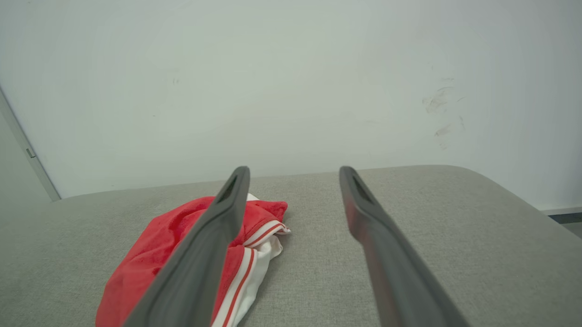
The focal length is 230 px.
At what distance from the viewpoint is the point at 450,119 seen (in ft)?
2.06

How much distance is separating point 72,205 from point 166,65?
1.452 ft

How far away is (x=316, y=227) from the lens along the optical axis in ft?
1.09

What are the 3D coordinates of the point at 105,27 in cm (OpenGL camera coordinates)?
(-53.3, 39.3, -61.1)

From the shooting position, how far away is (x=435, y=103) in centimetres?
61.3

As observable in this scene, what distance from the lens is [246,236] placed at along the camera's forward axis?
260 millimetres

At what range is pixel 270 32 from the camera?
0.59 meters

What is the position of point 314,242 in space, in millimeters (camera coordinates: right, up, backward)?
(32, -108, -308)

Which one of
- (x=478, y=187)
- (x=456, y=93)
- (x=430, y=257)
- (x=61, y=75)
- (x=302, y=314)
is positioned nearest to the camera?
(x=302, y=314)

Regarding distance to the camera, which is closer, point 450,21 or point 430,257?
point 430,257

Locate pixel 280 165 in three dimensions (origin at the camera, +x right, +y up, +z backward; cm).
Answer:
(-3.2, -0.6, -72.6)

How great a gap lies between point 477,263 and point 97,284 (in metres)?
0.48

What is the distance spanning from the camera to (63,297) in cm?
27.1

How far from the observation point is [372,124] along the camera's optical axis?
652 millimetres

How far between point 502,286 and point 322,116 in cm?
52.5

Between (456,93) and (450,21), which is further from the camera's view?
(456,93)

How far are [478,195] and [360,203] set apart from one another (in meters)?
0.42

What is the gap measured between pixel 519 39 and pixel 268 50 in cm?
65.2

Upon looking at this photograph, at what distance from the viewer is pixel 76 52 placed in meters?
0.64

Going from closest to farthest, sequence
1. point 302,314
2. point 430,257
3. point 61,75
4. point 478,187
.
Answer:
point 302,314 < point 430,257 < point 478,187 < point 61,75

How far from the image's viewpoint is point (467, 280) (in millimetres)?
238

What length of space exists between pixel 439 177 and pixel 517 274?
241 millimetres
